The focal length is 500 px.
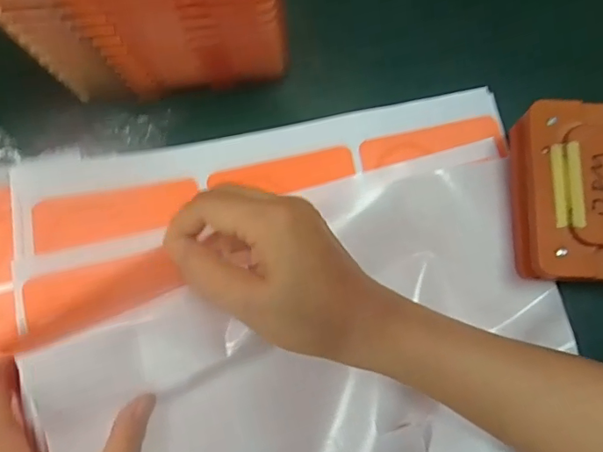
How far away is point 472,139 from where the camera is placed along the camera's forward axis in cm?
36.1

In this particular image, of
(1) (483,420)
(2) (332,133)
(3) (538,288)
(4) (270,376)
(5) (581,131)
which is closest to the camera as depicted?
(1) (483,420)

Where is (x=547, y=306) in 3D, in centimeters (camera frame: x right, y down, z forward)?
(16.4, 5.3, 31.6)

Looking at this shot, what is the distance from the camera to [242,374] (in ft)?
1.18

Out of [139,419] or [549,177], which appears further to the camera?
[139,419]

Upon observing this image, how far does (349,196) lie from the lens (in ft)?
1.22

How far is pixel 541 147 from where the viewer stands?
11.88 inches

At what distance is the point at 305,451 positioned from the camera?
34.6 cm

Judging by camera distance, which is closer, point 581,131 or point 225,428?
point 581,131

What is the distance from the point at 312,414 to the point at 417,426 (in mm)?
71

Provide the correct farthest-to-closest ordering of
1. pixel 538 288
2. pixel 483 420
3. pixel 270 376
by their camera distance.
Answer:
1. pixel 270 376
2. pixel 538 288
3. pixel 483 420

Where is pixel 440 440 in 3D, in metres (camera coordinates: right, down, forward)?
(0.093, 0.139, 0.329)

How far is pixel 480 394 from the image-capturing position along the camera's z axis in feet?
0.85

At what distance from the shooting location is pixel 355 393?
13.60 inches

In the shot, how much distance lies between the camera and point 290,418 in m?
0.35

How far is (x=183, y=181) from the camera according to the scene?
1.227 ft

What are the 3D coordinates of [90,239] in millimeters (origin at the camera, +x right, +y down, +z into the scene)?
(-141, 7, 367)

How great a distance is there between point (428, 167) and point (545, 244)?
0.10 meters

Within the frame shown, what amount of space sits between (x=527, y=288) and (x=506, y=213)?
0.174 ft

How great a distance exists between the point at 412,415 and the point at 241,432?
11.5 centimetres

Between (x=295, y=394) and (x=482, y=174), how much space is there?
203 mm

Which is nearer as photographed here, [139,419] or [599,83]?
[139,419]

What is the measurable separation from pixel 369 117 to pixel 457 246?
5.57 inches
